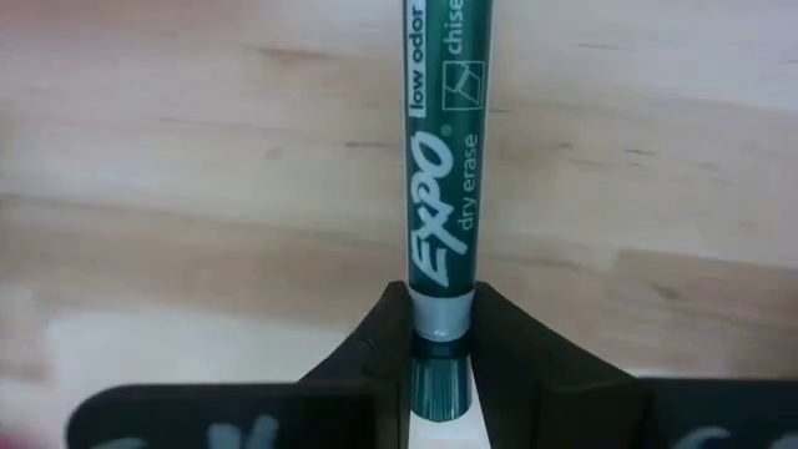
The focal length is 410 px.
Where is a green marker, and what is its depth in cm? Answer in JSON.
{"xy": [447, 24], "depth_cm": 6.8}
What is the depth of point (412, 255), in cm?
8.5
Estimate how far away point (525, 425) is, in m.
0.064
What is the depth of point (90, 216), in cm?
12.5
